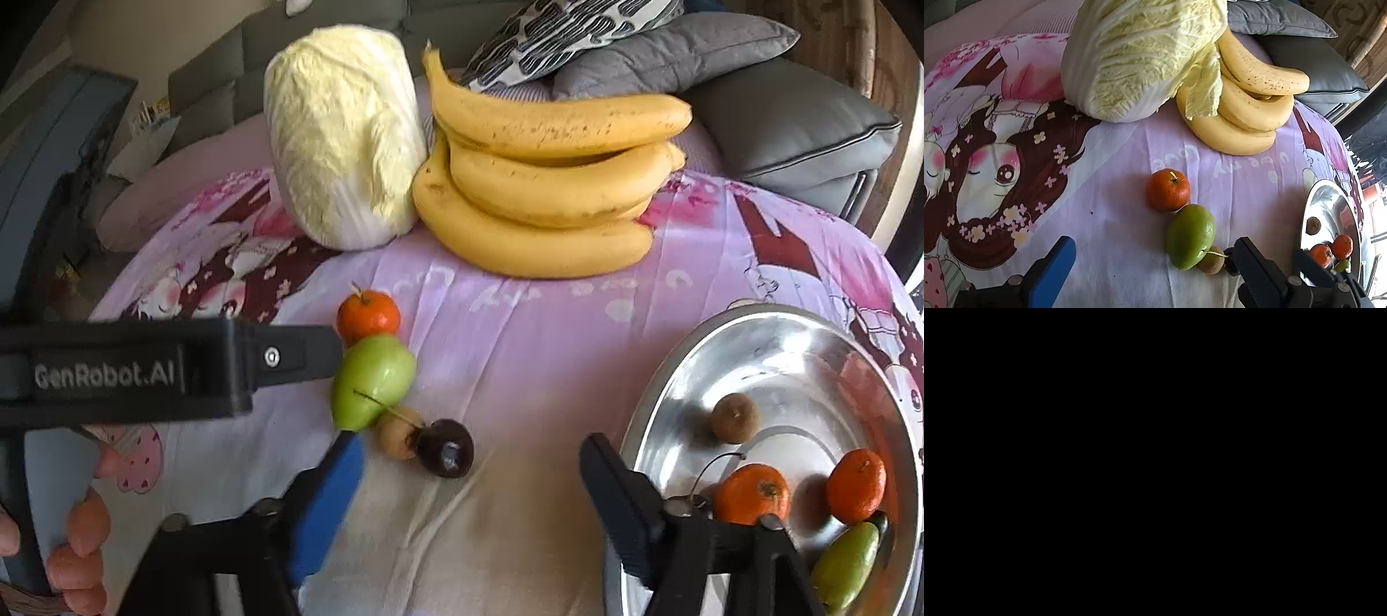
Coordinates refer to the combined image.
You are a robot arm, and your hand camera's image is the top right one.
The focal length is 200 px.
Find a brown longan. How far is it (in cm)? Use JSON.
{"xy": [1212, 259], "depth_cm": 15.3}
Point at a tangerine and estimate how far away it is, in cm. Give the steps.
Location: (1169, 189)
Opposite edges: (1145, 190), (1190, 190)
Apparent span = 1190 - 1145 = 45 px
Real span ≈ 3.8 cm
Distance from the camera = focal length × real span / apparent span = 200 × 3.8 / 45 = 16.9 cm
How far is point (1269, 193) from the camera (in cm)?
21.5
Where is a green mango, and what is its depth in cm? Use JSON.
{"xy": [1191, 236], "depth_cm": 14.4}
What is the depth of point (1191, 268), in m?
0.162
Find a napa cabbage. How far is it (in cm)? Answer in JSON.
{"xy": [1144, 41], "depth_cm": 9.7}
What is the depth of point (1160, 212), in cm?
17.6
